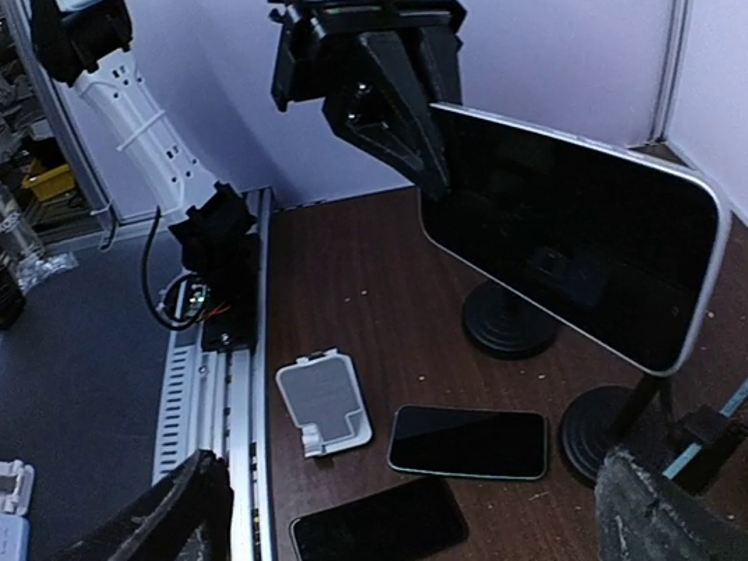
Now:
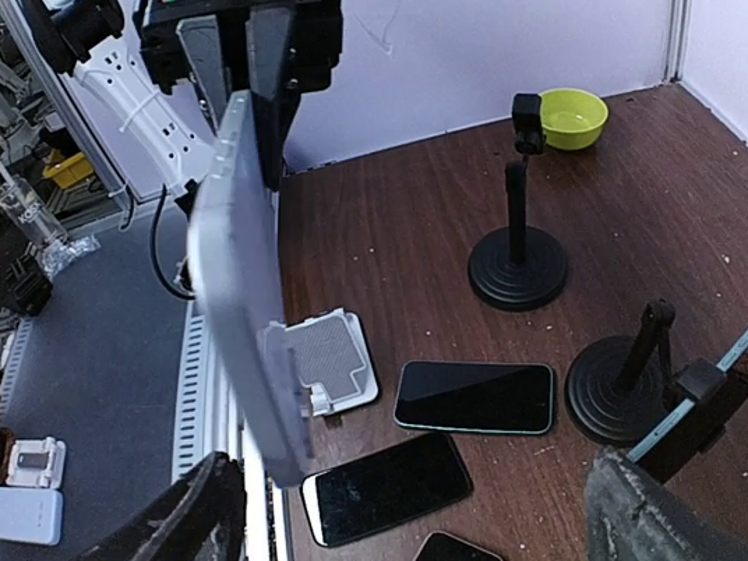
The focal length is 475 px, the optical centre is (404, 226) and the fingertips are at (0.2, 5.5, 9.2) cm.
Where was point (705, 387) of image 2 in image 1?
[710, 431]
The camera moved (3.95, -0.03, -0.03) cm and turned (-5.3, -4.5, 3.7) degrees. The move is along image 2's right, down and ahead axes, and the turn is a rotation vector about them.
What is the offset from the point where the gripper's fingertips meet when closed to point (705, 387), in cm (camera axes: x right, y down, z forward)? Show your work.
In image 1: (710, 431)
Lens distortion: too large to triangulate
Estimated depth ≈ 22.3 cm
Right of the camera ≈ 17.3 cm
Down from the camera ≈ 9.2 cm
From the fingertips = (right, down, depth) - fingertips = (17.3, 9.2, 22.3) - (0.2, 5.5, 9.2) = (17.1, 3.7, 13.1) cm
Would the fingertips close on that exact spot? no
